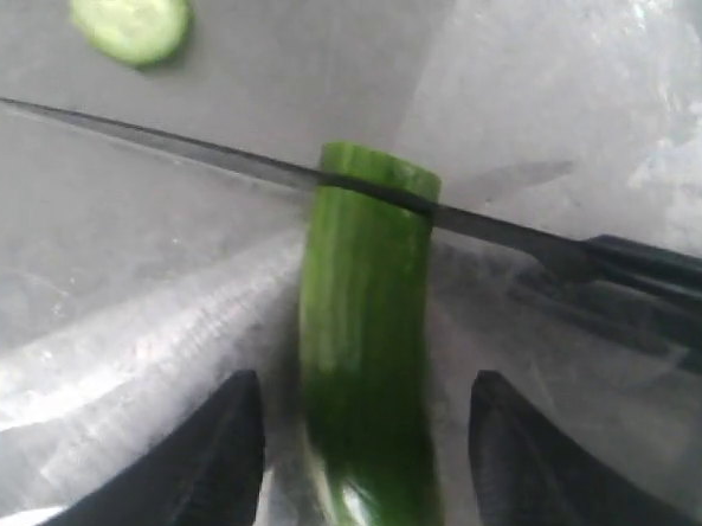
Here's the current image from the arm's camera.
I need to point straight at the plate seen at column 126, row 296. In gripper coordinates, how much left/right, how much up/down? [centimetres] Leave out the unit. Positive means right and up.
(-4.9, 2.3)

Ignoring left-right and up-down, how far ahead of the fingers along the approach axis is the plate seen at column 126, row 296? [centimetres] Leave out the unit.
0.8

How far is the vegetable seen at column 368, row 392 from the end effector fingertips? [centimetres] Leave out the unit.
1.5

